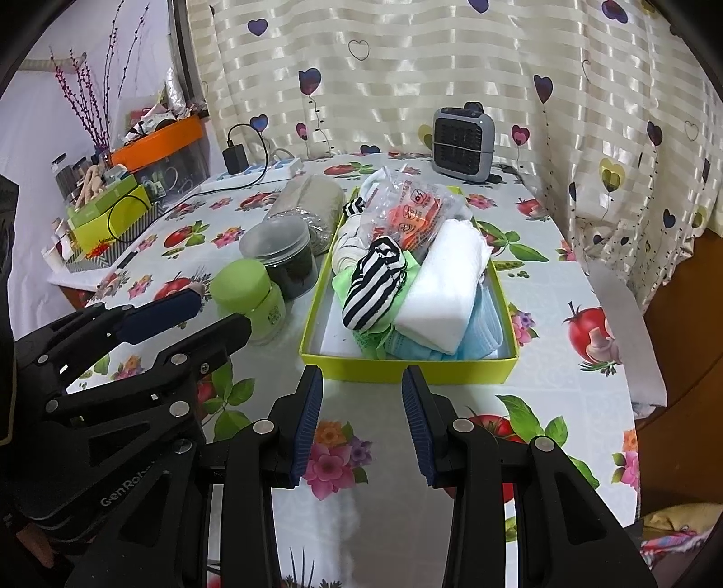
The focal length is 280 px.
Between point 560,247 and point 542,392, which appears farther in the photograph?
point 560,247

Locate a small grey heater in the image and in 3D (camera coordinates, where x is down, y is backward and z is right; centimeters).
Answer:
[461, 137], at (-28.3, -39.0, 17.3)

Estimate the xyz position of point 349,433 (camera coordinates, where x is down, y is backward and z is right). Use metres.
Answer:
(0.088, -0.174, -0.007)

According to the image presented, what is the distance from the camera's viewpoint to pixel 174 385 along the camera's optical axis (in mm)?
80

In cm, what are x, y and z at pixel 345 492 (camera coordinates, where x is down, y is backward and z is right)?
(11.8, -14.4, -0.9)

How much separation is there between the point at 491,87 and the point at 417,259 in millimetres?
504

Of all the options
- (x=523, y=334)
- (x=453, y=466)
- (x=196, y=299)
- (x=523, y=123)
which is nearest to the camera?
(x=453, y=466)

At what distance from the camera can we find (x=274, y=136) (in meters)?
0.582

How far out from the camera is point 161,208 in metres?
0.554

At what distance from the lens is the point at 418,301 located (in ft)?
0.620

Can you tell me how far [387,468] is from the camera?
154mm

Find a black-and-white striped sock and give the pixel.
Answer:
(372, 284)

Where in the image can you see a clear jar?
(283,253)

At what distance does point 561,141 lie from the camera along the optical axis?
36.8cm

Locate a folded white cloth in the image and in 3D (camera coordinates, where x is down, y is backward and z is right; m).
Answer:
[445, 281], at (-0.016, -0.189, 0.060)

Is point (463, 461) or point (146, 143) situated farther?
point (146, 143)

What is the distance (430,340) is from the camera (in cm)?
17.9

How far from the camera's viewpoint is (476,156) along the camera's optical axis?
39.4cm

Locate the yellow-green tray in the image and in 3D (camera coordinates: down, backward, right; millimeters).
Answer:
(444, 372), at (46, -177, 57)

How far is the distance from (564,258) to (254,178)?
59.1 cm

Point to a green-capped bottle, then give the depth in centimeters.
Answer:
(251,294), 19.8 centimeters

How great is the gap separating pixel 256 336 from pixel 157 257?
0.328 metres

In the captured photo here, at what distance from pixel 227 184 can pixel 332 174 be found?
25.6 cm
